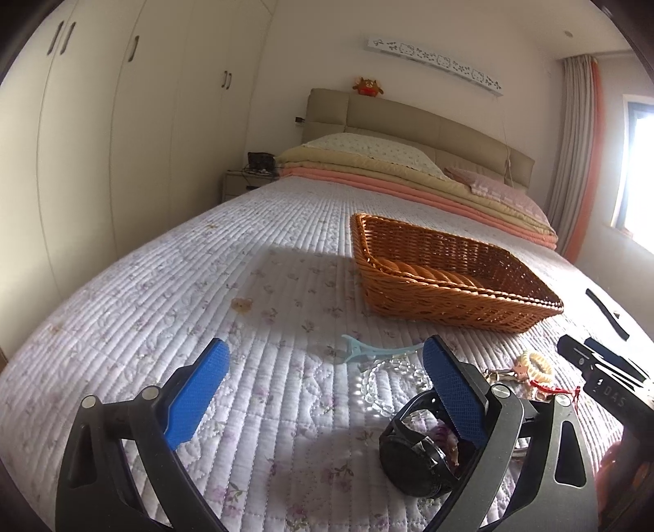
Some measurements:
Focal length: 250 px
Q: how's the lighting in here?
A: bright daylight from the right, window overexposed
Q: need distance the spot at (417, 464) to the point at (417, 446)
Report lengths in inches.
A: 0.4
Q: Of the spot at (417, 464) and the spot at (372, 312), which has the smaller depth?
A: spot at (417, 464)
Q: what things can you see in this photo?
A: bed, wicker basket, pillows, wardrobe, curtain, gripper, small accessories
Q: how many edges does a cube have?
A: a cube has 12 edges.
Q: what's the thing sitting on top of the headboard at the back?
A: it's a small red and orange toy that looks like a plush animal.
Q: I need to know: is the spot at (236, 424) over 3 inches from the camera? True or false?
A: true
